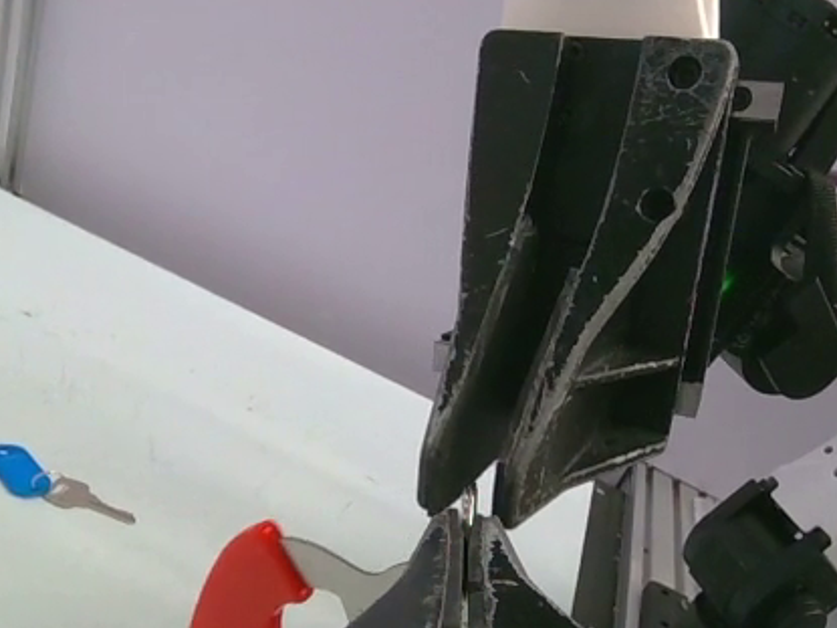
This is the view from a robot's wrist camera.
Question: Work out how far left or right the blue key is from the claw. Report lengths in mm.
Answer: left 260mm

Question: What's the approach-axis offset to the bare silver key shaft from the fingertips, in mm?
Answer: 182mm

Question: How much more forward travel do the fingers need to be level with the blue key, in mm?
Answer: 188mm

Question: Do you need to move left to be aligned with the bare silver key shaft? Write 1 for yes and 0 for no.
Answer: 1

